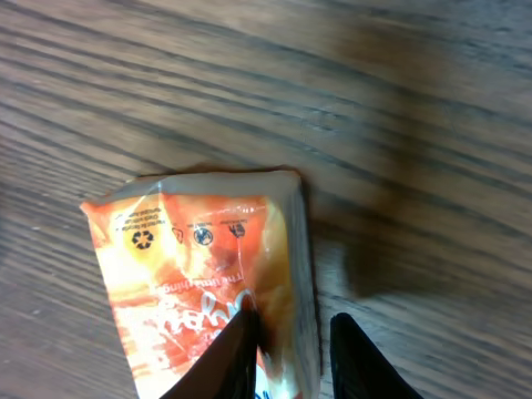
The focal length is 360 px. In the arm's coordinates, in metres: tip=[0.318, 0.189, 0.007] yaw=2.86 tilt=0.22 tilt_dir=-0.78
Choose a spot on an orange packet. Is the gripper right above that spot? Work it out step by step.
Orange packet: pixel (201, 234)
Going straight down, the gripper lands at: (296, 329)
Gap right in the image ≈ -0.023 m
Gap up in the image ≈ 0.027 m
Image right, in the arm's axes = (cos(yaw), sin(yaw)) = (cos(2.86), sin(2.86)) = (-0.961, 0.278)
Image up, in the arm's axes = (-sin(yaw), cos(yaw)) = (-0.278, -0.961)
Move = gap right × image right + gap up × image up = -0.023 × (-0.961, 0.278) + 0.027 × (-0.278, -0.961) = (0.015, -0.032) m
Goal = tip + move = (0.318, 0.189) + (0.015, -0.032) = (0.333, 0.157) m
Distance to move = √(0.015² + (-0.032)²) = 0.035 m
Lined up (within 0.02 m)? 0.035 ≥ 0.02, so no
